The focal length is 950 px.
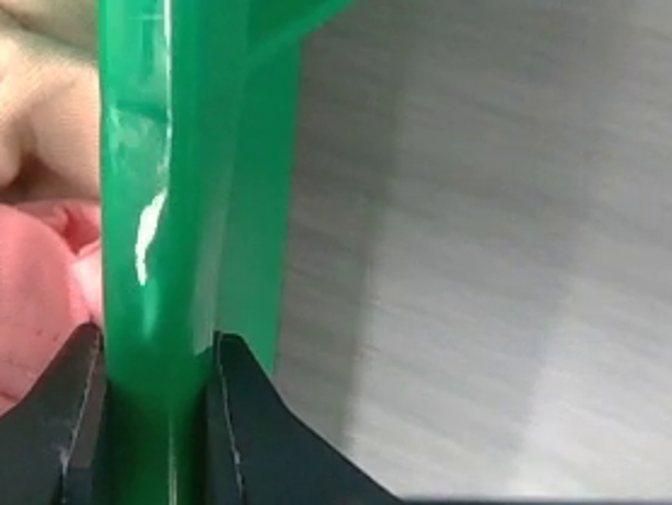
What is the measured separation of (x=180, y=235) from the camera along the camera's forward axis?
10.4 centimetres

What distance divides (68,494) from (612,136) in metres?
0.101

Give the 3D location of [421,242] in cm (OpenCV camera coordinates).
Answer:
(1.4, -0.2, 17.1)

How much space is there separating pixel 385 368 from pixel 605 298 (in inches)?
1.76

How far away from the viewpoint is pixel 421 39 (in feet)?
0.499

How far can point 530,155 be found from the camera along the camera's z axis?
0.509 ft

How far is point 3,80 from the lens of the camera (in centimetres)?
14.0

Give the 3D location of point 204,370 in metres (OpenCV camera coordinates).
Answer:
(-0.016, 0.014, 0.114)

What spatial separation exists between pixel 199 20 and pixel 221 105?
11 mm

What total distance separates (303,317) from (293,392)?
0.020 metres

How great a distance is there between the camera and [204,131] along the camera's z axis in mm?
100

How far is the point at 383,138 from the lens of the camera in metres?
0.163

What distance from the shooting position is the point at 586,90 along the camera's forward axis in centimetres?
14.7

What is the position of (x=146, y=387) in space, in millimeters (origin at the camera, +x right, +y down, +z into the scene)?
(-23, 16, 112)

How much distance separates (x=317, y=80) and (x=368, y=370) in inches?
2.35

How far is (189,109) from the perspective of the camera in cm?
9.8

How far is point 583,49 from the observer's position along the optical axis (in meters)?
0.144
